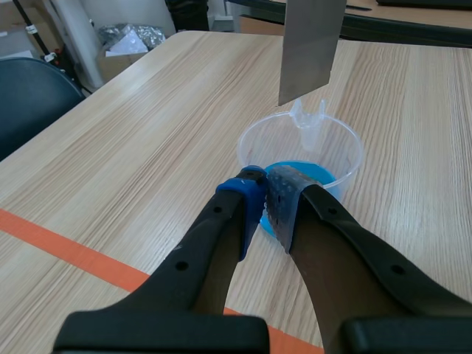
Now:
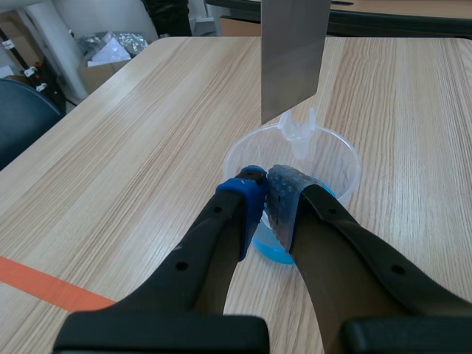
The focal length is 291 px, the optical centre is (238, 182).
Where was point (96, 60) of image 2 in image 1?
[114, 50]
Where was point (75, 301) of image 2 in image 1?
[91, 262]
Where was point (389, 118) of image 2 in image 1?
[396, 119]
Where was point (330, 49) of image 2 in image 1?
[345, 51]
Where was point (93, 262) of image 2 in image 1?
[108, 230]
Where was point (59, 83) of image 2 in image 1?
[76, 71]
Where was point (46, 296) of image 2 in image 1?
[64, 256]
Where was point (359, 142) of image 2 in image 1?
[365, 139]
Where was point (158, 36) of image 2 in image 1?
[176, 31]
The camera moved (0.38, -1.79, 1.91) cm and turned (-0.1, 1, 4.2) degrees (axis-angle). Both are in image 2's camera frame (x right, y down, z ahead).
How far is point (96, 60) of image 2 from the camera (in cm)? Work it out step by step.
Match in image 1: (114, 50)
Lens distortion: small
Without the rotation = (114, 50) rotated by (0.1, -1, -4.2) degrees = (98, 58)
Disparity in x = 98 − 96 = 2 px, too small to triangulate
Estimated depth ≈ 189.8 cm
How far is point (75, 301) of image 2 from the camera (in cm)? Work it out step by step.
Match in image 1: (91, 262)
Lens distortion: small
Without the rotation = (91, 262) rotated by (0.1, -1, -4.2) degrees = (91, 273)
Disparity in y = 273 − 301 = -28 px
Pixels from centre = 273 − 182 = 91 px
Depth = (focal length × move down − pixels from centre × move ahead) / disparity = (291 × (-1.79) − 91 × 1.91) / (-28) = (-520.89 − 173.81) / (-28) = -694.7 / (-28) = 24.8 cm
